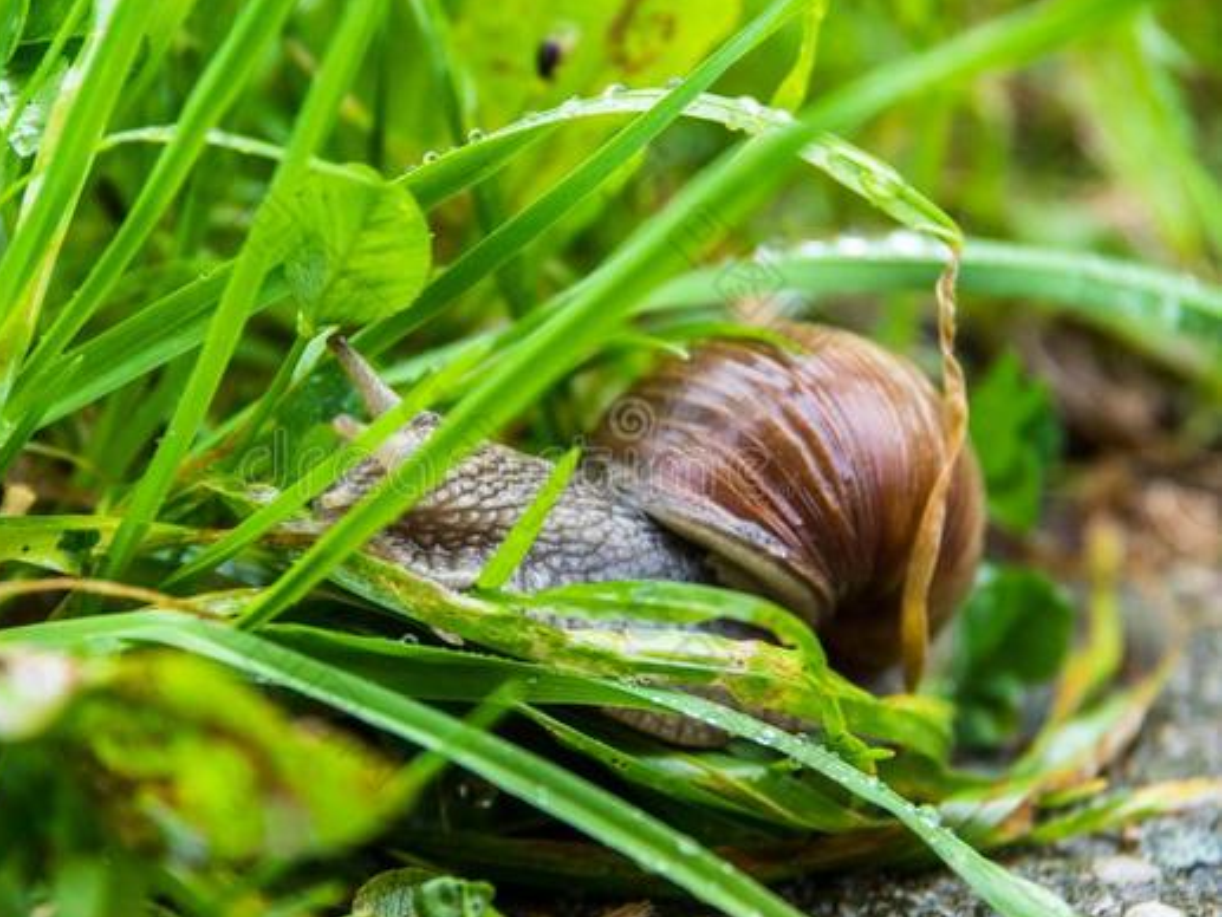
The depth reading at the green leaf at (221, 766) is 17.3 centimetres.
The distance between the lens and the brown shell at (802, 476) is 25.0 centimetres.
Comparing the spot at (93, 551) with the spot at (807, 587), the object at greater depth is the spot at (807, 587).
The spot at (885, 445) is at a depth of 25.0 centimetres.
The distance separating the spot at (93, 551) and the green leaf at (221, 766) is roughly 4.4 centimetres.
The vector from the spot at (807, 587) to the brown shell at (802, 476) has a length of 1.2 centimetres.
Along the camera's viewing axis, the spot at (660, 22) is 26.6 centimetres out.
